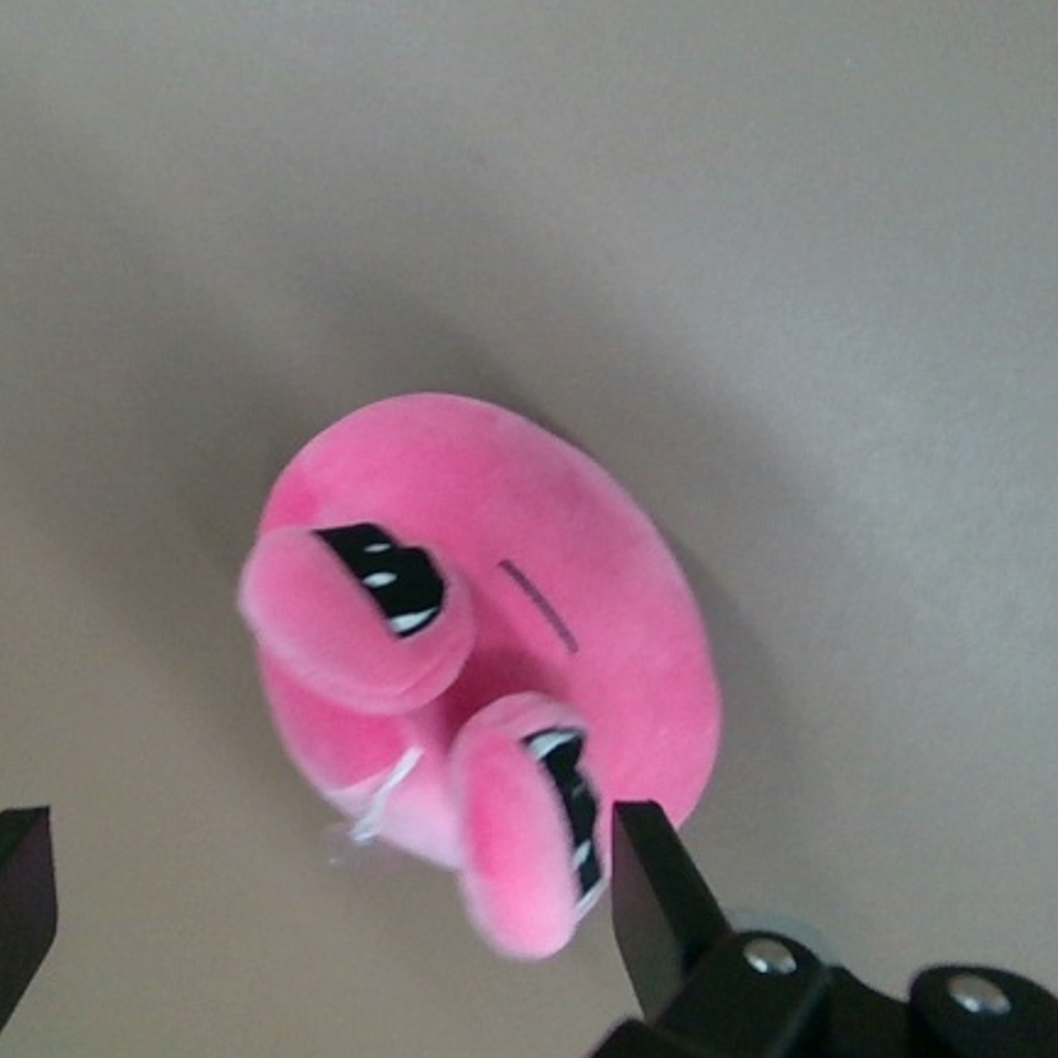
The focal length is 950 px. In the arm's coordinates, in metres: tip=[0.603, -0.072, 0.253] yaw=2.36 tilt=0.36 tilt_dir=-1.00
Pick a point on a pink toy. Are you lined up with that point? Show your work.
Pink toy: at (473, 618)
Where the gripper would land: (489, 670)
Error right in the picture: about -0.004 m
Error up in the picture: about 0.014 m
Picture right, in the arm's axes = (cos(yaw), sin(yaw)) = (cos(2.36), sin(2.36)) = (-0.710, 0.704)
Picture up, in the arm's axes = (-sin(yaw), cos(yaw)) = (-0.704, -0.710)
Move = error right * picture right + error up * picture up = -0.004 * (-0.710, 0.704) + 0.014 * (-0.704, -0.710) = (-0.007, -0.013) m
Goal = tip + move = (0.603, -0.072) + (-0.007, -0.013) = (0.596, -0.085) m
Distance to move = sqrt((-0.007)^2 + (-0.013)^2) = 0.015 m
Lined up (within 0.02 m)? 0.015 < 0.02, so yes
